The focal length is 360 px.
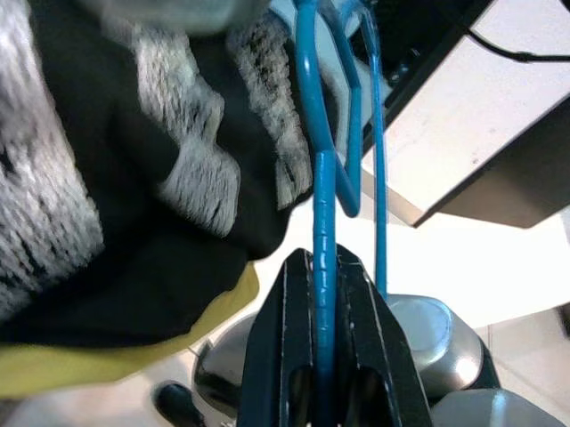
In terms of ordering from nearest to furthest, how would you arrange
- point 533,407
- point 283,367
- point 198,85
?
point 283,367, point 198,85, point 533,407

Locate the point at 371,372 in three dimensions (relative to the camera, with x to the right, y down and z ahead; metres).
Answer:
(0.016, 0.030, 0.066)

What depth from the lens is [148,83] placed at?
0.439ft

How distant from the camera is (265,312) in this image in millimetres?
79

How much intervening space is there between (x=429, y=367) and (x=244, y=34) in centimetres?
26.1

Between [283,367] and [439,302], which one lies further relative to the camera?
[439,302]

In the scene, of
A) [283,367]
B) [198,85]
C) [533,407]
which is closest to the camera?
[283,367]

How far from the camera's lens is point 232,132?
0.171 meters

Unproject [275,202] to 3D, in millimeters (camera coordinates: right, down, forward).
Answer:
(-6, -5, 207)

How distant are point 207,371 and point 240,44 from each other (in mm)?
347

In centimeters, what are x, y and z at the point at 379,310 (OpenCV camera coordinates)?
(2.0, 2.1, 7.7)

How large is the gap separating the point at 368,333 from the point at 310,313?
0.49 inches

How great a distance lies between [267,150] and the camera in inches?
7.55

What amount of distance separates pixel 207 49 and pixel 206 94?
0.024m

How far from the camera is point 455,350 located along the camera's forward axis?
277 mm

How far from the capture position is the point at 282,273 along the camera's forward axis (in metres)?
0.089

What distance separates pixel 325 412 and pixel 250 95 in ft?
0.508

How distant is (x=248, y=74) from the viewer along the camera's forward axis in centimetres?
18.8

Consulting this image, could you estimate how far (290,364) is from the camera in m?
0.066

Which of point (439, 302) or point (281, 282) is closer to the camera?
point (281, 282)

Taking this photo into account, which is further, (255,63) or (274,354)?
(255,63)

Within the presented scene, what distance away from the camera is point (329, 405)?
7.3 centimetres
